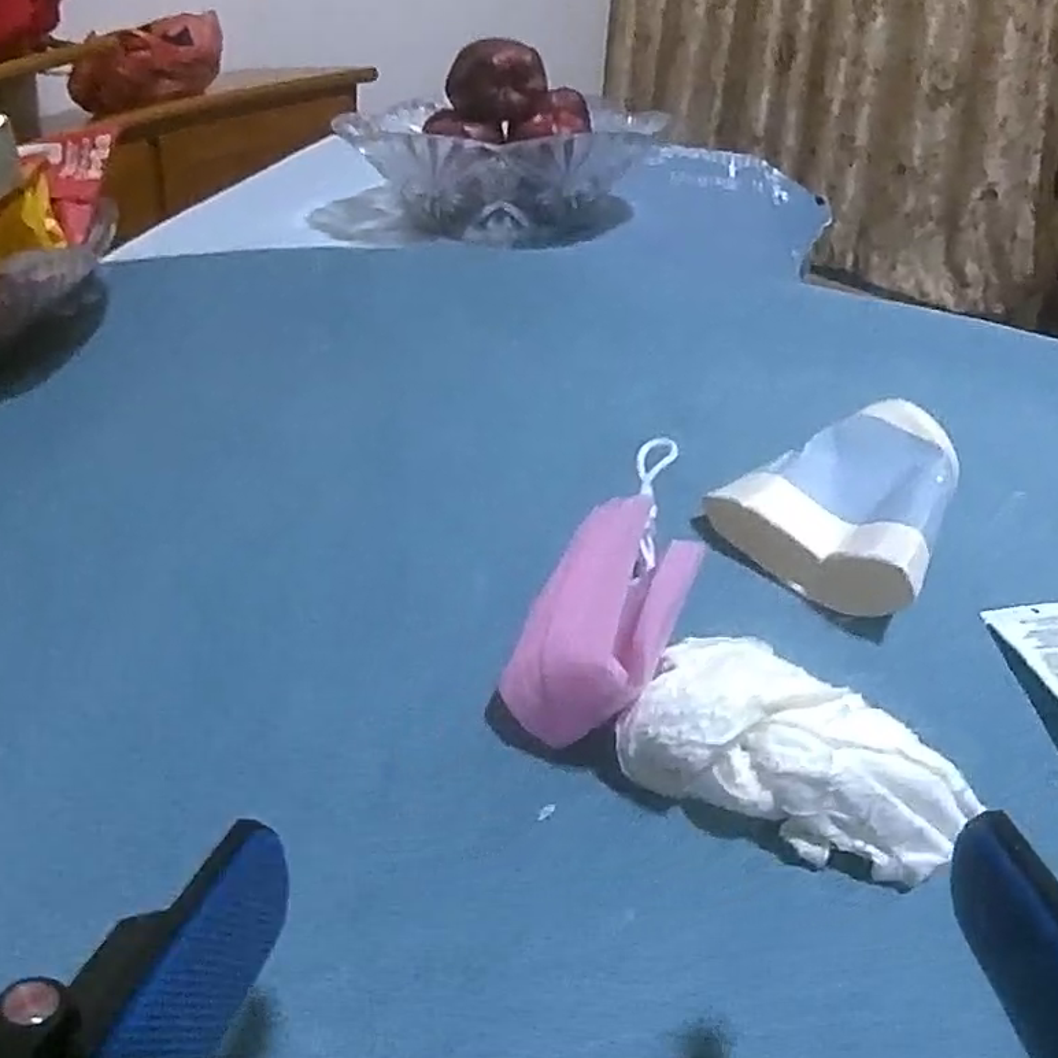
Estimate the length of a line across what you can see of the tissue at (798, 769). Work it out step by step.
Physical span ≈ 3.9 cm
Endpoints: (772, 826), (836, 687)
Span in the image = sqrt((836 - 772)^2 + (826 - 687)^2) = 153 px
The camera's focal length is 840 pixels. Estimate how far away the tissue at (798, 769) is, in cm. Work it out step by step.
Distance = focal length * physical span / span in the image = 840 * 3.9 / 153 = 21.4 cm
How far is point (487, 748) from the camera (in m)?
0.228
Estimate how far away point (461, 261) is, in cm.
51.0
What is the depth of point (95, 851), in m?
0.185
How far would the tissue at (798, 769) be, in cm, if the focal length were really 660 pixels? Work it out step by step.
Distance = focal length * physical span / span in the image = 660 * 3.9 / 153 = 16.8 cm
